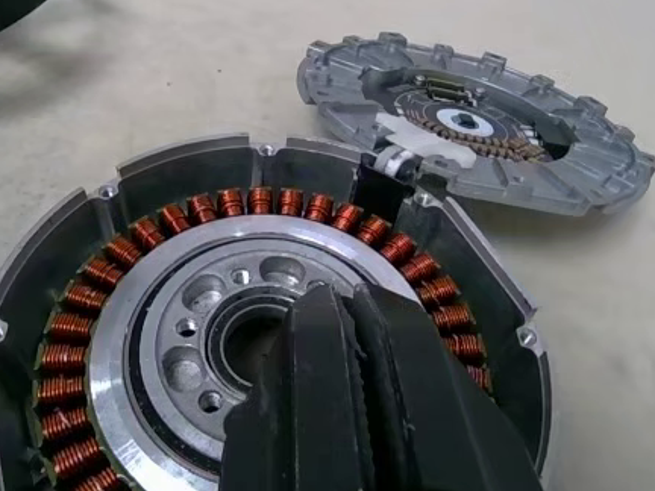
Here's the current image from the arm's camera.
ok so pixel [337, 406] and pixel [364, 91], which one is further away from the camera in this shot pixel [364, 91]
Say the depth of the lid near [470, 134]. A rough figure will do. 158mm
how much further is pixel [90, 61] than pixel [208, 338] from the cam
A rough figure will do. 80mm
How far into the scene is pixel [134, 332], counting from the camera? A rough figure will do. 98mm
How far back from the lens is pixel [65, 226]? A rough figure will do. 107mm
